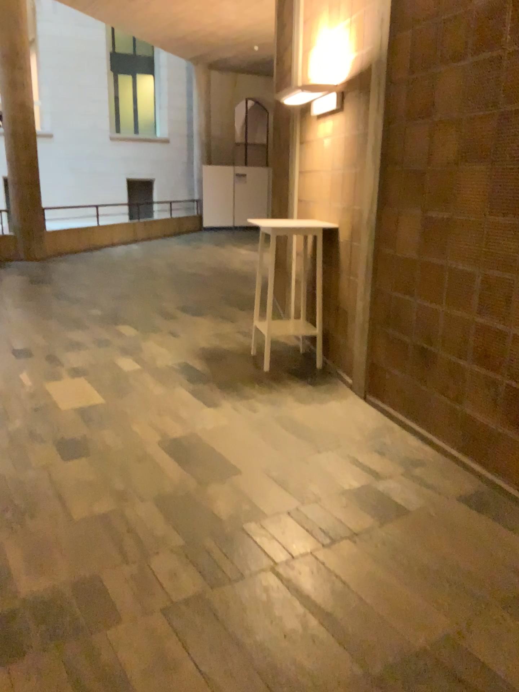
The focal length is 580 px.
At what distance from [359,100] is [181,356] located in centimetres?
244

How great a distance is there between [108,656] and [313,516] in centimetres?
112

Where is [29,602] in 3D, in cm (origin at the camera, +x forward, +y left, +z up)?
(209, 83, -93)

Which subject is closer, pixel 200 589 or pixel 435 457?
pixel 200 589

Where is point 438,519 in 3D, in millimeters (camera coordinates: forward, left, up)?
(2666, -816, -805)

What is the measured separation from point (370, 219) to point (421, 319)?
824mm

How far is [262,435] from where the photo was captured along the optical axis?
352 cm

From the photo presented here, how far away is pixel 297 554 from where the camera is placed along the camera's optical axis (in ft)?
7.87

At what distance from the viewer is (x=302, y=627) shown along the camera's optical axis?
6.59ft

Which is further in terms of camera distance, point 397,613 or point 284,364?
point 284,364

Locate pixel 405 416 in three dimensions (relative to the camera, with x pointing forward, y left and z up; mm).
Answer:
(3643, -911, -455)

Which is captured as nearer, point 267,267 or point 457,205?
point 457,205

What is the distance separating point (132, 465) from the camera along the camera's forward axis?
10.2ft

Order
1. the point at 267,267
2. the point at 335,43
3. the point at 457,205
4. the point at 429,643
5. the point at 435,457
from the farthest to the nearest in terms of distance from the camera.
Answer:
the point at 267,267
the point at 335,43
the point at 435,457
the point at 457,205
the point at 429,643

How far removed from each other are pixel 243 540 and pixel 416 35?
2.86 metres

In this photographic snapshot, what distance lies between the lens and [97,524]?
2562 mm

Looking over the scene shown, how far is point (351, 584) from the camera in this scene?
7.31 feet

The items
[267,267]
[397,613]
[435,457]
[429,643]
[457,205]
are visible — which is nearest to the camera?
[429,643]

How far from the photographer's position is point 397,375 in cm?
371

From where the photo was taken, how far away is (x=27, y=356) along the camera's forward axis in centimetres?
489

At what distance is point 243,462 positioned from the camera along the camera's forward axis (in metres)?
3.17

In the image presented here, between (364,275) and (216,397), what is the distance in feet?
4.38

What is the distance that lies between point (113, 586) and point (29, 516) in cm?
67
